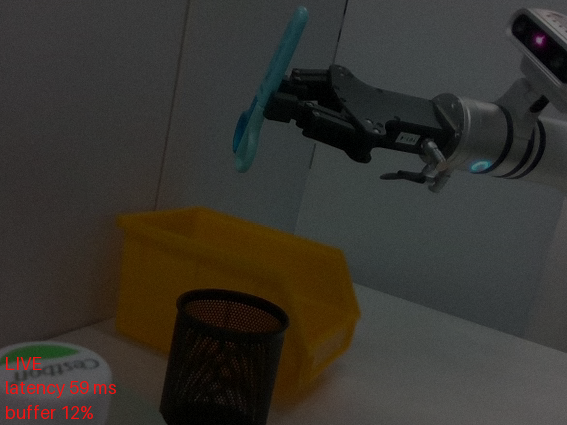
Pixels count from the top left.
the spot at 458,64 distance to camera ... 0.903m
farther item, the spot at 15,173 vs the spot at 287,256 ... The spot at 287,256
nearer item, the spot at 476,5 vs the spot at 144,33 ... The spot at 144,33
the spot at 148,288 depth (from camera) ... 0.549m
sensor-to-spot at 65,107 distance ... 0.484m
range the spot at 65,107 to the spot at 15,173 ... 0.070m
